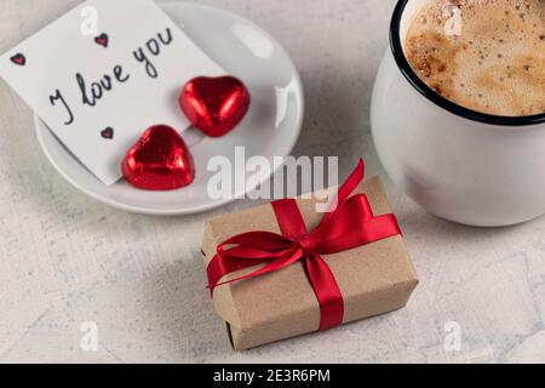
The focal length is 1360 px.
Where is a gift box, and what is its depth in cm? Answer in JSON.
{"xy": [307, 264], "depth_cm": 57.2}
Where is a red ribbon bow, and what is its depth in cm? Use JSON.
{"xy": [307, 245], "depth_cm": 57.2}
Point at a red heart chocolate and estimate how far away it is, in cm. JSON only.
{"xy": [159, 160], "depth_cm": 61.1}
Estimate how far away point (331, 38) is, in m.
0.680
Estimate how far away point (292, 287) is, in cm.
56.7
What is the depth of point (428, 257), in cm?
61.1
